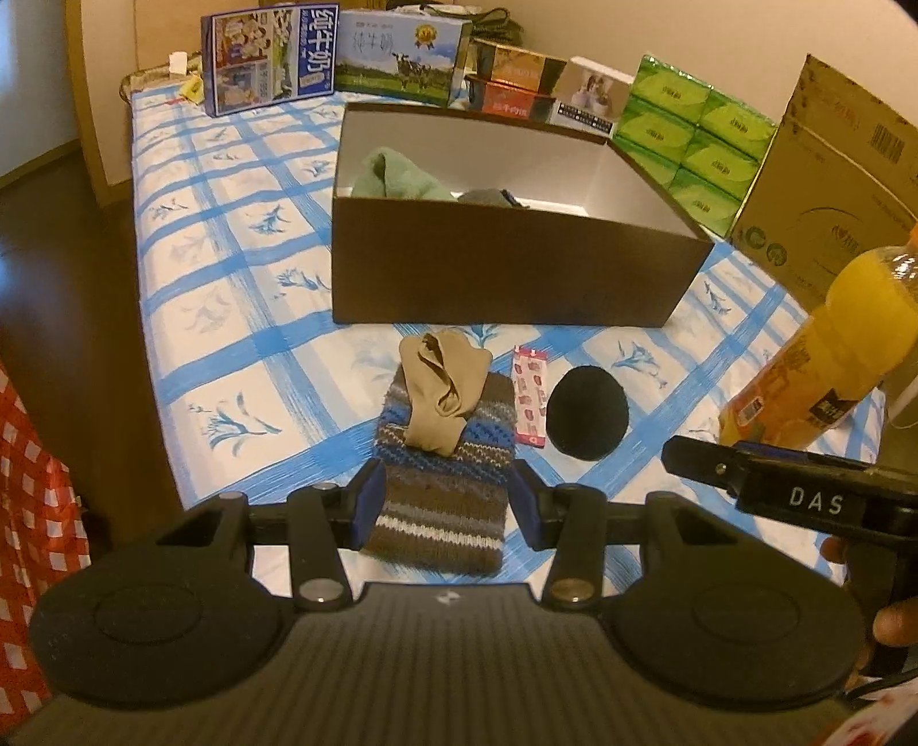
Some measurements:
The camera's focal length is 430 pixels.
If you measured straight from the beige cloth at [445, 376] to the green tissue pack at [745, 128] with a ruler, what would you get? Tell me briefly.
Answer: ~67.9 centimeters
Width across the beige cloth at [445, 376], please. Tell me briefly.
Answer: The beige cloth at [445, 376]: about 5.0 centimeters.
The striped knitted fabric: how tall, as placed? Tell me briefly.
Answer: It stands 2.2 centimeters high.
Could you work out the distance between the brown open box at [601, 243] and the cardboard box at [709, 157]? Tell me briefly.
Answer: Somewhere around 48.7 centimeters.
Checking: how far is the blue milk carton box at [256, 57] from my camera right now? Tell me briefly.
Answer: Roughly 61.2 centimeters.
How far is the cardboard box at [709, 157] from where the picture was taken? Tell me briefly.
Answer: The depth is 57.3 centimeters.
